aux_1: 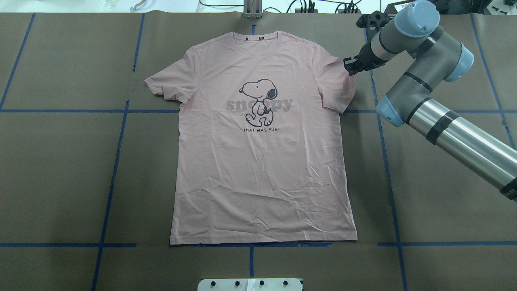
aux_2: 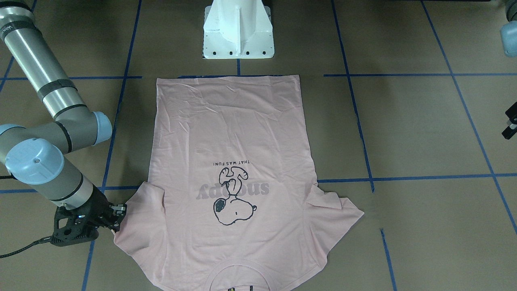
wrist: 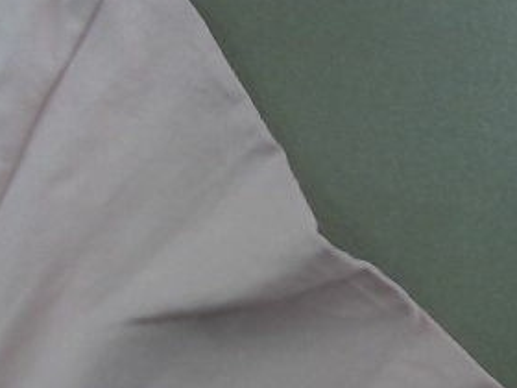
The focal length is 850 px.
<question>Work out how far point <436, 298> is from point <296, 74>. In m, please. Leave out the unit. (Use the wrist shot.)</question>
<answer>0.066</answer>
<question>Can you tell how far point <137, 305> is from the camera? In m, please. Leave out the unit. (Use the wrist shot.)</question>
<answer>0.211</answer>
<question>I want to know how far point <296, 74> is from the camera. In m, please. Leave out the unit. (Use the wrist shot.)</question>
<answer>0.216</answer>
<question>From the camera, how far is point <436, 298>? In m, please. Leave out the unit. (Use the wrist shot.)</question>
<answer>0.197</answer>
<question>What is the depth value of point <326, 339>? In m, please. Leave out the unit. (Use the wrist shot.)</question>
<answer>0.200</answer>
